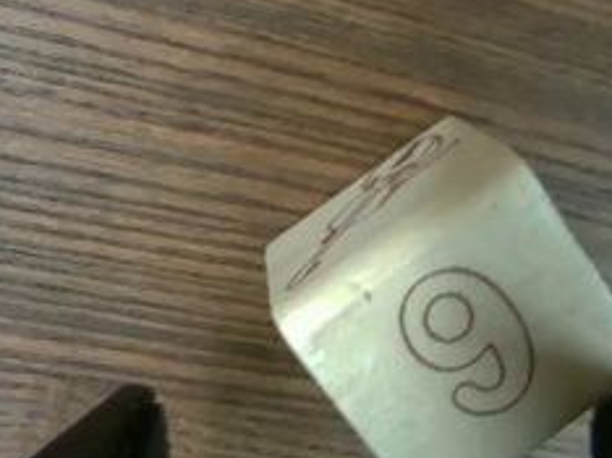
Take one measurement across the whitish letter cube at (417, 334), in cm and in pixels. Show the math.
Physical span ≈ 2.9 cm
Endpoints: (334, 396), (563, 227)
Span in the image = √((563 - 334)² + (396 - 227)²) = 285 px
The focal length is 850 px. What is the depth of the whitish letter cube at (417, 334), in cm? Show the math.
Distance = focal length × physical span / span in the image = 850 × 2.9 / 285 = 8.6 cm
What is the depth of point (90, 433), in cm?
7.9
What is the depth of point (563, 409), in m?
0.09
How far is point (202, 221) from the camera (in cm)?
11.3
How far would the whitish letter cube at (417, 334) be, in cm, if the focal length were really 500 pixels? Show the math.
Distance = focal length × physical span / span in the image = 500 × 2.9 / 285 = 5.1 cm
